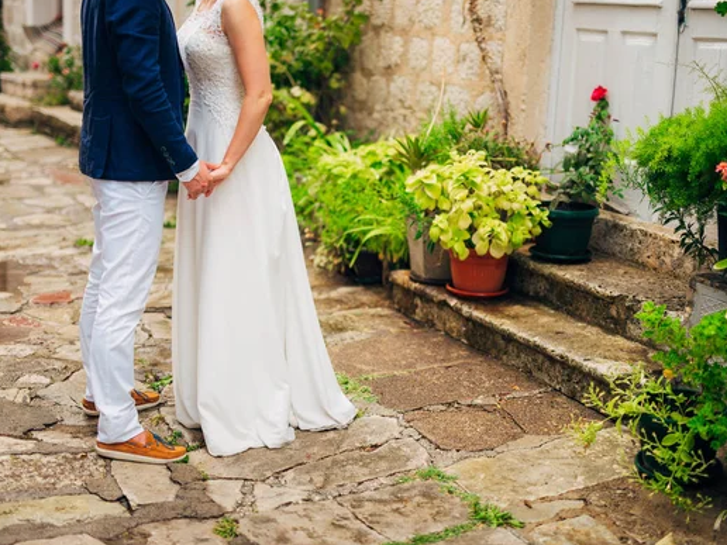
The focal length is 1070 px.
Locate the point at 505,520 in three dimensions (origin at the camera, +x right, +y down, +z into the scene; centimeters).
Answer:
(45, 79, 341)

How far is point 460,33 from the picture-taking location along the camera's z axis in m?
6.44

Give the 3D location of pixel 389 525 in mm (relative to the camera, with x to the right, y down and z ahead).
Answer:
(82, 801, 3380)

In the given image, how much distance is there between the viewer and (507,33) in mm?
5985

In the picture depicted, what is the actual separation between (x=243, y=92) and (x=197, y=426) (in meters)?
1.30

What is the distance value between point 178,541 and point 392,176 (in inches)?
128

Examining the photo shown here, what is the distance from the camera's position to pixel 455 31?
648 cm

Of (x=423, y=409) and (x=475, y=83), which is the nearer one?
(x=423, y=409)

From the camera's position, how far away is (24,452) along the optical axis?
3833mm

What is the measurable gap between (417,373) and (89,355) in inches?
60.1

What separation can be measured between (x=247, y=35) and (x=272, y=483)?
156 cm

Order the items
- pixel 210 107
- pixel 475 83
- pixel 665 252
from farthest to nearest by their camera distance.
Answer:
pixel 475 83
pixel 665 252
pixel 210 107

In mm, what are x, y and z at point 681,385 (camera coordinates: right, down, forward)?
(1118, 397, 3763)

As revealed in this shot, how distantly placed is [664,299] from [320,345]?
1612 millimetres

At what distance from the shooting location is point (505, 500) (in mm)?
3563

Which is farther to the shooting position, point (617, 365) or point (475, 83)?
point (475, 83)

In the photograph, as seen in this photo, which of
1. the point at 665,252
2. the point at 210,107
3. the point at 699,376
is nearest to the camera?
the point at 699,376

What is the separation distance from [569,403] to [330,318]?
5.02 feet

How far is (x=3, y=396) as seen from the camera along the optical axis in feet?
14.3

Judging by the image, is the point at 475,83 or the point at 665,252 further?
the point at 475,83

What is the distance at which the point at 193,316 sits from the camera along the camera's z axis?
408 centimetres

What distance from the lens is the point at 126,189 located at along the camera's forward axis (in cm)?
368

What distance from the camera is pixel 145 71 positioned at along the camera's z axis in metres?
3.49
